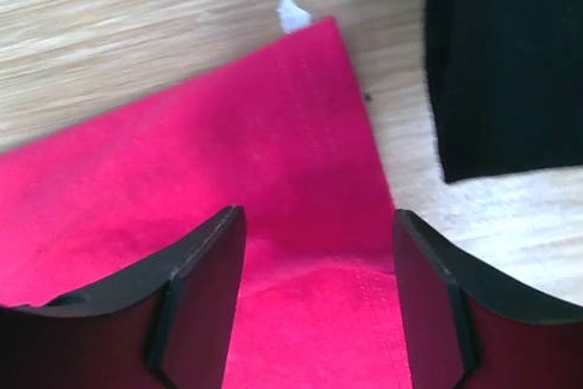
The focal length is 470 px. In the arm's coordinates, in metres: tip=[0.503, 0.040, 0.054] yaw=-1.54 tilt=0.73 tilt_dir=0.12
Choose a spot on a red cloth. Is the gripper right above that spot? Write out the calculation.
Red cloth: pixel (268, 135)
Spot straight below the gripper: (323, 198)
Error right in the image ≈ -0.021 m
Error up in the image ≈ 0.025 m
Image right, in the arm's axes = (cos(yaw), sin(yaw)) = (cos(-1.54), sin(-1.54)) = (0.031, -1.000)
Image up, in the arm's axes = (-sin(yaw), cos(yaw)) = (1.000, 0.031)
Move = error right * image right + error up * image up = -0.021 * (0.031, -1.000) + 0.025 * (1.000, 0.031) = (0.024, 0.022) m
Target = tip + move = (0.503, 0.040) + (0.024, 0.022) = (0.527, 0.062) m
Length of the move = sqrt(0.024^2 + 0.022^2) = 0.033 m
Lined up (within 0.02 m)? 0.033 >= 0.02, so no
